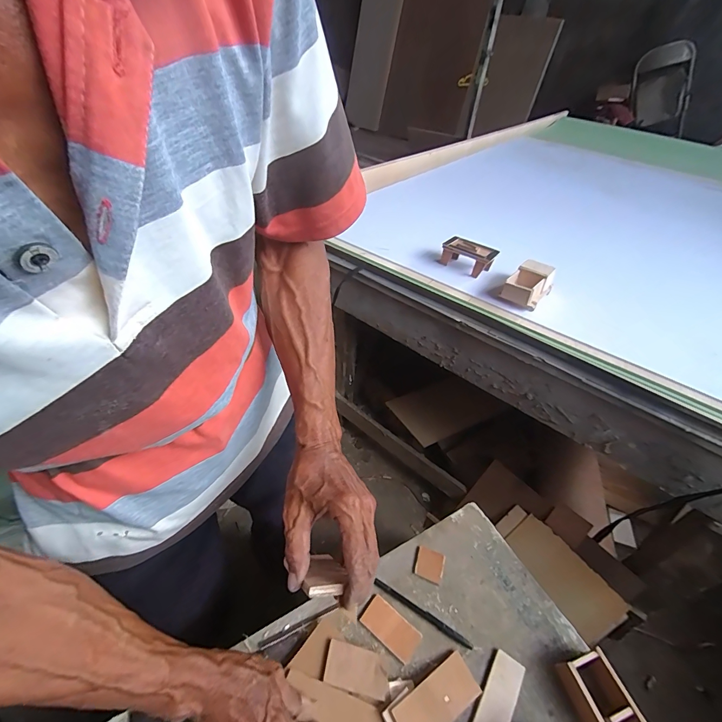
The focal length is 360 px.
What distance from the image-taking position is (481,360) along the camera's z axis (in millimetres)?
767

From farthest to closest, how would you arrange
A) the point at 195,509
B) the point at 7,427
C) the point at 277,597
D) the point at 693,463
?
the point at 277,597 → the point at 693,463 → the point at 195,509 → the point at 7,427

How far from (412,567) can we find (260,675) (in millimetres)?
242

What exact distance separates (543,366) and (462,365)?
17.5 cm

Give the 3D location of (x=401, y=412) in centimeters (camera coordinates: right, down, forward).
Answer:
(14.0, 18.0, 125.1)

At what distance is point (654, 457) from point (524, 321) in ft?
1.054

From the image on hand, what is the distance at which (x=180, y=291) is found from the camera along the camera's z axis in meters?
0.208

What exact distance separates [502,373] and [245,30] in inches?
27.59

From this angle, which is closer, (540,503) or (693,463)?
(693,463)

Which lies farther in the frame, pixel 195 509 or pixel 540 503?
pixel 540 503

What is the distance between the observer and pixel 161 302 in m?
0.201

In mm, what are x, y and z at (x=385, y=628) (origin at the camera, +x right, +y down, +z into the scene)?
(31, 340, 457)

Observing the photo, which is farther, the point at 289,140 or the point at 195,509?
the point at 195,509

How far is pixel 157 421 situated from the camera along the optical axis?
244 mm

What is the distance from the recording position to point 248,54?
7.24 inches

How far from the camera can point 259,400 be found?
0.411 m

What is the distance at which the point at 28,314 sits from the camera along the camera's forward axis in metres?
0.153

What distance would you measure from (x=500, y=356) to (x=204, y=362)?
2.021 feet

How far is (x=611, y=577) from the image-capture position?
80.7 cm

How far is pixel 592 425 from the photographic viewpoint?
674 millimetres

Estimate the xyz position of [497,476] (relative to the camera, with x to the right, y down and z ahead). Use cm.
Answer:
(37.8, 31.9, 99.3)

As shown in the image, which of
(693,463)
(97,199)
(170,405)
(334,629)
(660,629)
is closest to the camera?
(97,199)

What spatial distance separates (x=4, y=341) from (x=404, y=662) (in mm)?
513
